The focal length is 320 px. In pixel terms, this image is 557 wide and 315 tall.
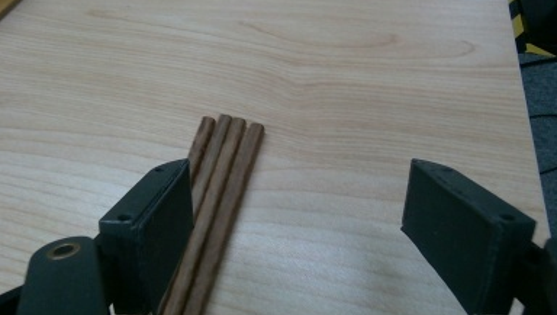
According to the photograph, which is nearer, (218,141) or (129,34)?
(218,141)

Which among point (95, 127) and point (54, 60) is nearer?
point (95, 127)

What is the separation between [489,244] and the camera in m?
0.066

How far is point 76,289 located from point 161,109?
13.4cm

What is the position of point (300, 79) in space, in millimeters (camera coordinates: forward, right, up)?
(176, 12, 44)

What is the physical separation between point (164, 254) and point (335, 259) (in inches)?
2.95

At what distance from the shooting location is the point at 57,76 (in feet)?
0.636

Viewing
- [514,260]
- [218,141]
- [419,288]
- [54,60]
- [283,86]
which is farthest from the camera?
[54,60]

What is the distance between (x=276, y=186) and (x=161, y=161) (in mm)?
59

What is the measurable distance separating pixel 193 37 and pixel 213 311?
16.2 cm

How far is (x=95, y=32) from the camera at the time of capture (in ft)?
0.700

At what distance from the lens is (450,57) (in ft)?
0.575

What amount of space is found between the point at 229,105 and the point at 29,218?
0.111 metres

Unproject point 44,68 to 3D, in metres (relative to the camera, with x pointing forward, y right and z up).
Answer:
(0.199, -0.151, 0.057)

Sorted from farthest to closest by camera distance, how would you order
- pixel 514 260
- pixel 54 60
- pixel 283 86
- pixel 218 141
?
pixel 54 60 > pixel 283 86 > pixel 218 141 > pixel 514 260

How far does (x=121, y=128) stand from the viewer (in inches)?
6.64

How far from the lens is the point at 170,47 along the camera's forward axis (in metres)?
0.199

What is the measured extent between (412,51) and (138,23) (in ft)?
0.587

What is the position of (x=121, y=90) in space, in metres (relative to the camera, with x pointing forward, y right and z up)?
(0.183, -0.093, 0.039)

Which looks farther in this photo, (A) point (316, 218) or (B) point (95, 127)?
(B) point (95, 127)

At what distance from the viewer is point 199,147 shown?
15.1 cm

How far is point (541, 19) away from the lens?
986 mm

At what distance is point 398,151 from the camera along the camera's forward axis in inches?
5.83
